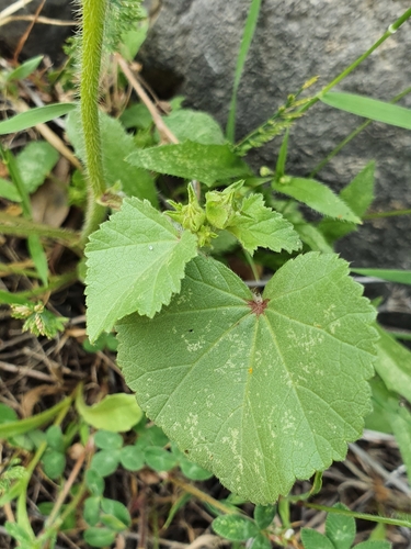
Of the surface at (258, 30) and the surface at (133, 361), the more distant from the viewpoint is the surface at (258, 30).
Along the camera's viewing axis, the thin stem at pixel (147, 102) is 309 millimeters out.
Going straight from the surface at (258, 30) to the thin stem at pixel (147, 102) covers 50 millimeters.
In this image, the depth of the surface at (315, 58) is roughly 296 millimeters.
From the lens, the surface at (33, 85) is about 328 millimeters away.
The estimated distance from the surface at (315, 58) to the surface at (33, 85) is 115 millimeters.
